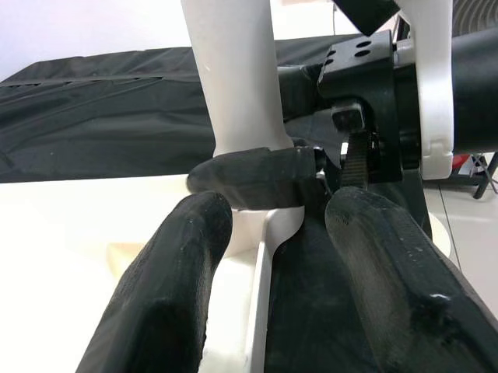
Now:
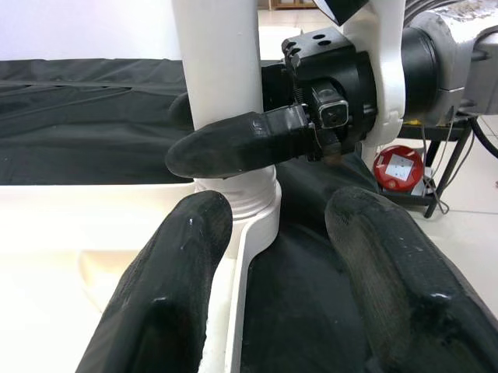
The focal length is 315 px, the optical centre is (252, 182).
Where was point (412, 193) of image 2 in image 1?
[460, 172]
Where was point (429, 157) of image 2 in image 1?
hidden
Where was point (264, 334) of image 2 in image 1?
[297, 320]
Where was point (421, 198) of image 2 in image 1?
[469, 178]
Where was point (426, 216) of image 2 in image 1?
[475, 197]
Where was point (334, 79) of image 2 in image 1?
moved
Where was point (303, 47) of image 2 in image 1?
moved
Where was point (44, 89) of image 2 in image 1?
[82, 85]
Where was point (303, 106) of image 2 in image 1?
moved
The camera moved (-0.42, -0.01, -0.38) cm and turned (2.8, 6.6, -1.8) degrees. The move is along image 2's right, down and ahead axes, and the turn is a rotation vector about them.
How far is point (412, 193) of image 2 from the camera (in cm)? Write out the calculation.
Match in image 1: (460, 172)
Lens distortion: small
Corrected for the turn = (460, 172) rotated by (-2.8, -6.6, 1.8) degrees = (411, 193)
Shift in x = 411 − 412 = -1 px, too small to triangulate
Depth by eye ≈ 107.4 cm
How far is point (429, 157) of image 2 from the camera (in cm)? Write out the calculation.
Match in image 1: hidden, so can't triangulate
Depth by eye ≈ 105.1 cm
